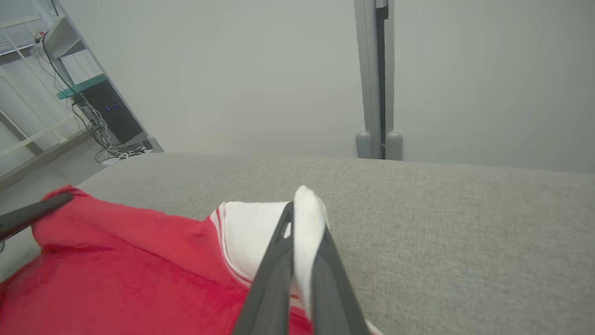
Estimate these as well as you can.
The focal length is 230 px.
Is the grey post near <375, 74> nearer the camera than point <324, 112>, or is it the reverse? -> The grey post near <375, 74>
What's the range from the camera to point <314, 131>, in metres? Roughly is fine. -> ~0.65 metres
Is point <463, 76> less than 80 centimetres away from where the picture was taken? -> Yes
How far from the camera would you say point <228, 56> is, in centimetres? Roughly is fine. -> ~62 centimetres
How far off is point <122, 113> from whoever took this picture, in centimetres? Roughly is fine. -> ~174 centimetres
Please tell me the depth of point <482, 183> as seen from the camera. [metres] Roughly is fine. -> ~0.21 metres
